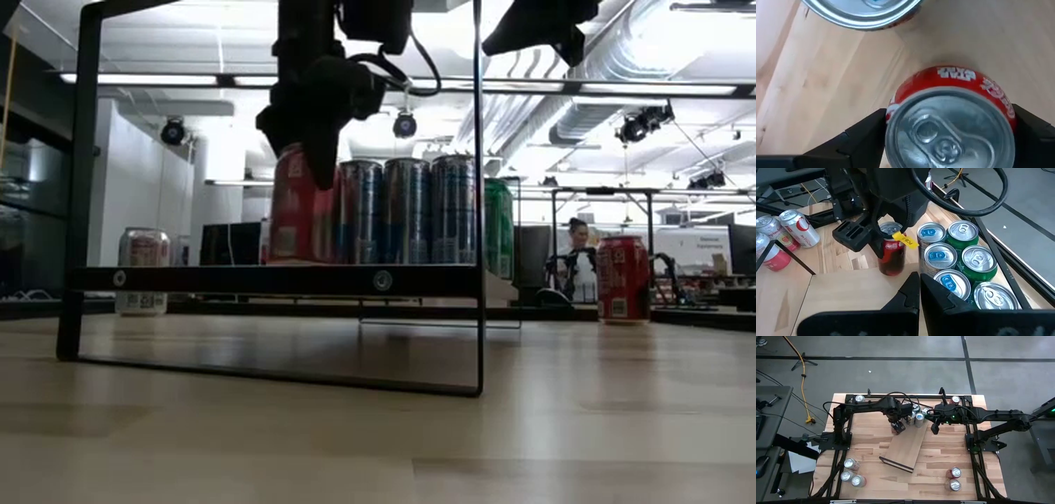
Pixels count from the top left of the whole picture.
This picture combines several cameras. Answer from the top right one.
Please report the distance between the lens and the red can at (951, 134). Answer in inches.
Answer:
~3.0 inches
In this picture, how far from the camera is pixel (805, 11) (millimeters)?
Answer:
~240 millimeters
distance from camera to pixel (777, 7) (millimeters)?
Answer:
~243 millimeters
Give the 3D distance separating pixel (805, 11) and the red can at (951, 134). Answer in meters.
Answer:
~0.245 meters
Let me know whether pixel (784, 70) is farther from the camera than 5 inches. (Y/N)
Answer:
Y
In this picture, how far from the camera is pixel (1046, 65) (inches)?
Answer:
~7.3 inches
